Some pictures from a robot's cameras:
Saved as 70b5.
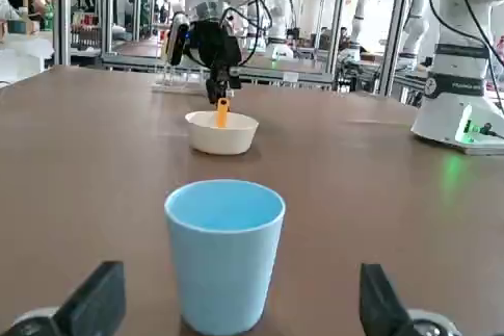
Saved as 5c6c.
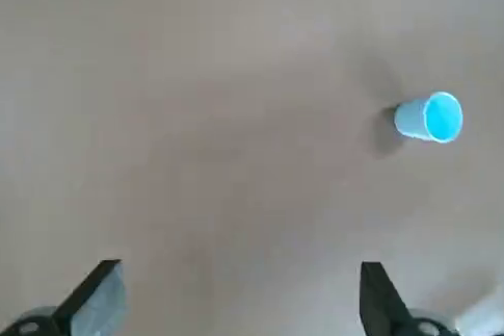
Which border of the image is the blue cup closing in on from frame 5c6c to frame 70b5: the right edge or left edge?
Left edge.
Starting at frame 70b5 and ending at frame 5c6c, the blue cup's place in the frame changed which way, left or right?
Right.
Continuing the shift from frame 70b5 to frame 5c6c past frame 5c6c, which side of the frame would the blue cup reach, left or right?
Right.
